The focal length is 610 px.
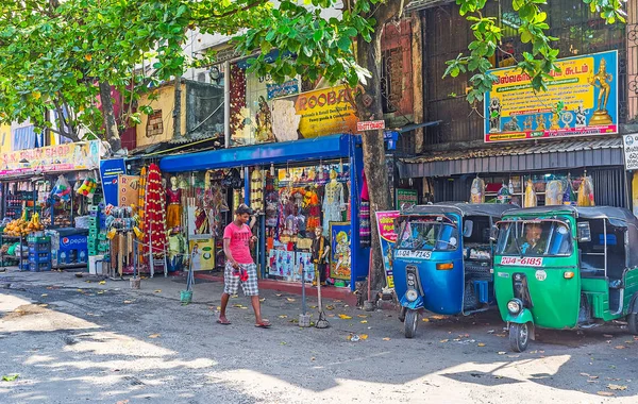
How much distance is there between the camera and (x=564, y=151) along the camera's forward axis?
34.4ft

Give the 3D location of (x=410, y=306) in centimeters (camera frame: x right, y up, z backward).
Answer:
(134, -153, -889)

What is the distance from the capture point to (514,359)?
7586 millimetres

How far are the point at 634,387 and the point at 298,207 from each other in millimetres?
8822

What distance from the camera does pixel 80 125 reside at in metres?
20.6

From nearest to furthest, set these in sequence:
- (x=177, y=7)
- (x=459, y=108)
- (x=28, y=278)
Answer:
(x=177, y=7), (x=459, y=108), (x=28, y=278)

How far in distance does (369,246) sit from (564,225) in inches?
187

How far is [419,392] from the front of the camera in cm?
616

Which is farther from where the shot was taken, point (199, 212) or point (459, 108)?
point (199, 212)

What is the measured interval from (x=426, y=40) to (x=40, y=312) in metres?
9.56

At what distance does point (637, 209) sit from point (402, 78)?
5.71 m

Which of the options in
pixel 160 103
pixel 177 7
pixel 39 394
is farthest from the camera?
pixel 160 103

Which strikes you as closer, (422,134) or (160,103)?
(422,134)

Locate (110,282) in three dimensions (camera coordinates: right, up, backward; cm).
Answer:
(-514, -197, -1495)

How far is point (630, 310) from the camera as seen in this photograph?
901 cm

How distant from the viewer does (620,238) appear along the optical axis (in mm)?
9430

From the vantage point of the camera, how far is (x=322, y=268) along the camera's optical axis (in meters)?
13.3

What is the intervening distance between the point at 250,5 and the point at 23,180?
542 inches

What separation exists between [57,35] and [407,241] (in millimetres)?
9497

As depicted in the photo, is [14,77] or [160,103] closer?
[14,77]

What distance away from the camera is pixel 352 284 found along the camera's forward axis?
12.1 m

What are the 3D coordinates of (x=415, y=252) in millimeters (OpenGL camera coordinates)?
(1466, -769, -9266)

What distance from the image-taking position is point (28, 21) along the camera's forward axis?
1611 centimetres
